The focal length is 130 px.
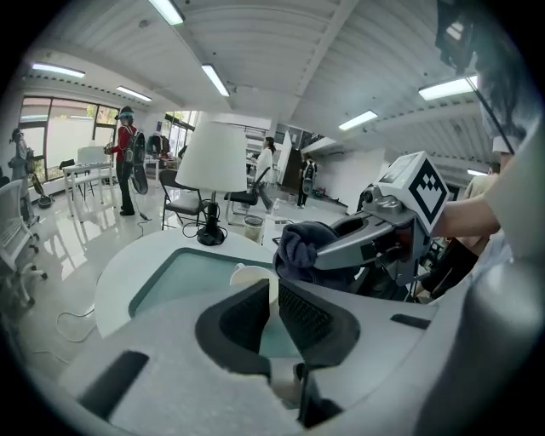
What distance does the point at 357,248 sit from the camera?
0.12m

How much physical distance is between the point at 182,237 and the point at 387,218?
1.691 ft

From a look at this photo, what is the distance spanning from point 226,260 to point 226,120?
16.024ft

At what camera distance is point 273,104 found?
2673 mm

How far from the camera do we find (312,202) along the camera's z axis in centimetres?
446.6

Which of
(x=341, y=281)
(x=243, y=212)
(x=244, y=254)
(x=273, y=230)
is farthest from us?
(x=243, y=212)

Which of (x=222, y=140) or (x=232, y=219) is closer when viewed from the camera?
(x=222, y=140)

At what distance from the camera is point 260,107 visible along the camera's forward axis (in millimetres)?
2969

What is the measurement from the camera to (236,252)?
0.40 meters

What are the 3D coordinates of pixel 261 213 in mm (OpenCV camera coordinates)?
(-249, -82, 2760)

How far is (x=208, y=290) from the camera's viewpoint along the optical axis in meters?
0.24

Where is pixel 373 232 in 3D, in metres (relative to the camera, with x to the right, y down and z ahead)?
(0.105, 0.017, 0.114)

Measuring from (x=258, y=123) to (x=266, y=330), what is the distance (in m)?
4.94

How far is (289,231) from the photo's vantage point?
0.15 m

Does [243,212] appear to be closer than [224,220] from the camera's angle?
No

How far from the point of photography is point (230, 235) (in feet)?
1.59

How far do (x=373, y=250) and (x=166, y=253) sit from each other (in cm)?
44.9
